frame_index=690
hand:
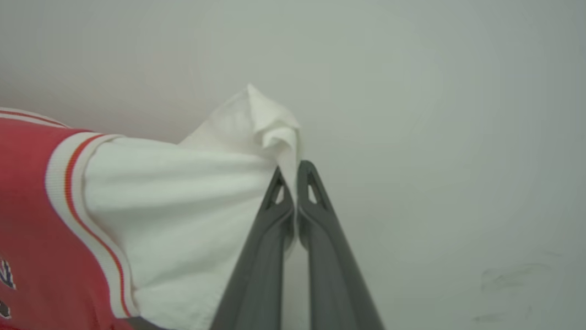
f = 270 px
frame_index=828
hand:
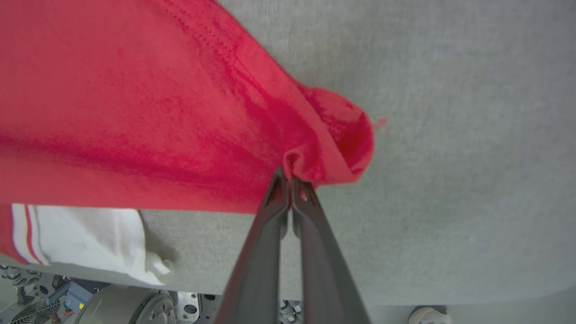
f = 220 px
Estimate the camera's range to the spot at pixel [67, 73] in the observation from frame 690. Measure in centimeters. 25.1 centimeters
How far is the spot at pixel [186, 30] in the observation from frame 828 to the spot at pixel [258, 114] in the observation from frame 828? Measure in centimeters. 5.1 centimeters
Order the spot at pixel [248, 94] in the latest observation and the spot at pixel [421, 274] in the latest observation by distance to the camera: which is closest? the spot at pixel [248, 94] in the latest observation
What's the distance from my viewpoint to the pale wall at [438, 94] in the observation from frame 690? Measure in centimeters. 26.0 centimeters
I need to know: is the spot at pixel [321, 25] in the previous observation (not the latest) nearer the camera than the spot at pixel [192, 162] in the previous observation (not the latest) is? nope
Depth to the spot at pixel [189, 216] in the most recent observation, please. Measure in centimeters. 15.1 centimeters
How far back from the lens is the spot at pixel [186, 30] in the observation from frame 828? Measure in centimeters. 10.0 centimeters
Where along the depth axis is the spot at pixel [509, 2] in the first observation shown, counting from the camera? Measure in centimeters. 22.0 centimeters
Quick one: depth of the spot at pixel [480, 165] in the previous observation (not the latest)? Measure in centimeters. 29.7 centimeters
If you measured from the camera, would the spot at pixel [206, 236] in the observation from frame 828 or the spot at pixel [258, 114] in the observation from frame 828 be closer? the spot at pixel [258, 114] in the observation from frame 828
